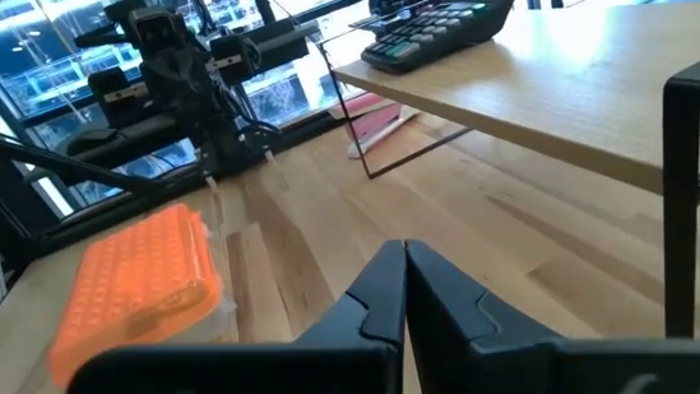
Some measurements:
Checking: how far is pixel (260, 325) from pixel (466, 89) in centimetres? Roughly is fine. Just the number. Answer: 26
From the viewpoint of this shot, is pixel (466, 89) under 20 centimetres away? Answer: No.
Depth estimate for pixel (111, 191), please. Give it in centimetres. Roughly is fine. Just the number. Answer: 78
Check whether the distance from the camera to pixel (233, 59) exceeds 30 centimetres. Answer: Yes.
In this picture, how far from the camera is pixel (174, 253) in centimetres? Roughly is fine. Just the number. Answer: 41
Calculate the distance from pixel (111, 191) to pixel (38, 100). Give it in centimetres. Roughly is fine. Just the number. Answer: 242
